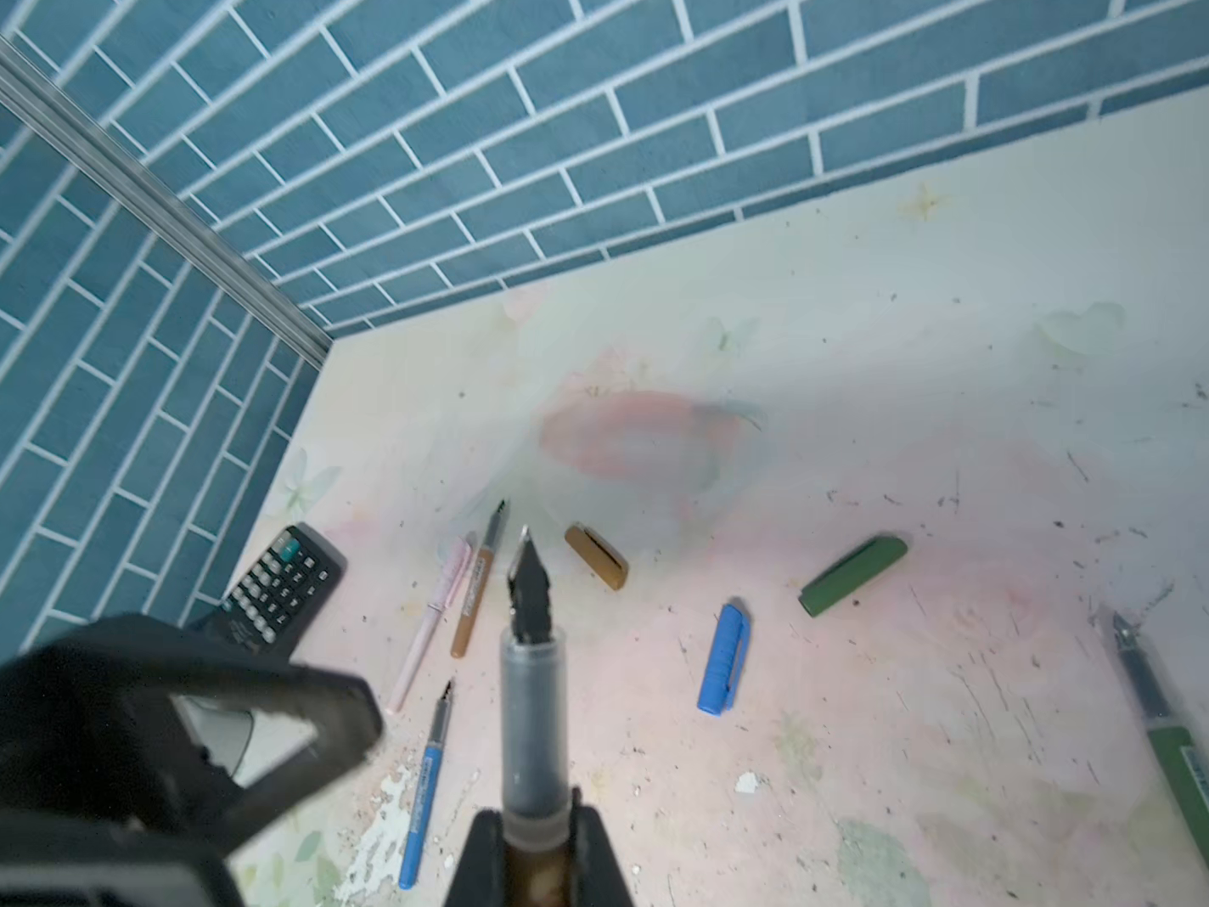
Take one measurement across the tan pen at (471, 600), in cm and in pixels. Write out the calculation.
True span ~ 12.0 cm
Edges: (454, 657), (501, 501)
Span in the image = sqrt((501 - 454)**2 + (657 - 501)**2) = 163 px
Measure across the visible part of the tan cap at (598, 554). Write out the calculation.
True span ~ 5.6 cm
Edges: (570, 526), (625, 581)
Span in the image = sqrt((625 - 570)**2 + (581 - 526)**2) = 78 px
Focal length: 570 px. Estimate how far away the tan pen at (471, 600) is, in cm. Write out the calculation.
Distance from the camera = focal length * true span / span in the image = 570 * 12.0 / 163 = 42.0 cm
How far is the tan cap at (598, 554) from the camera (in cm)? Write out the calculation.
Distance from the camera = focal length * true span / span in the image = 570 * 5.6 / 78 = 40.9 cm
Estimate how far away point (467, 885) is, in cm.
7.3
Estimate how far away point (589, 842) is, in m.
0.081
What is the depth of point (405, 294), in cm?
67.3
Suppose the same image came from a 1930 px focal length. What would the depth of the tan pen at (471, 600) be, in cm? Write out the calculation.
Distance from the camera = focal length * true span / span in the image = 1930 * 12.0 / 163 = 142.1 cm
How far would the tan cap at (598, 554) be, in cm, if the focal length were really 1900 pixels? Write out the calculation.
Distance from the camera = focal length * true span / span in the image = 1900 * 5.6 / 78 = 136.4 cm
